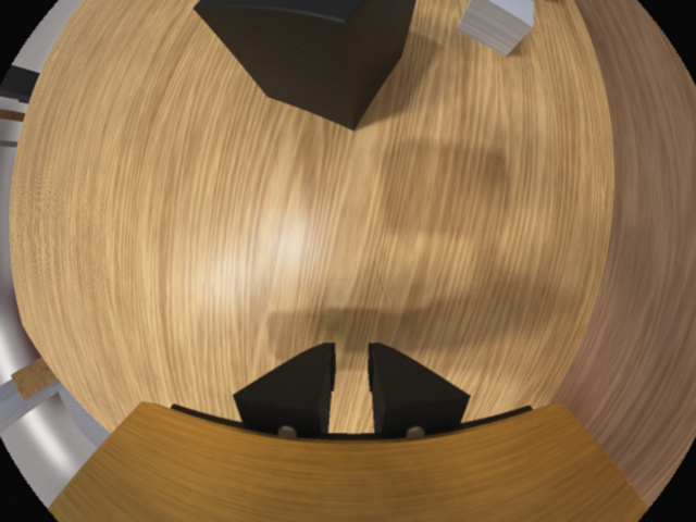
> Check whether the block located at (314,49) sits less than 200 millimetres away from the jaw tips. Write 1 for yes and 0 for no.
1
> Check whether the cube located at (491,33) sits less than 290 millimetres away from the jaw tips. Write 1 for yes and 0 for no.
1
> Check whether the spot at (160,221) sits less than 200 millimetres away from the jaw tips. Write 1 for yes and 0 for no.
1
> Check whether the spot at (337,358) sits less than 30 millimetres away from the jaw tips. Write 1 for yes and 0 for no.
1
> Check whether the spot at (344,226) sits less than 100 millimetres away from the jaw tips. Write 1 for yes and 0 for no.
1
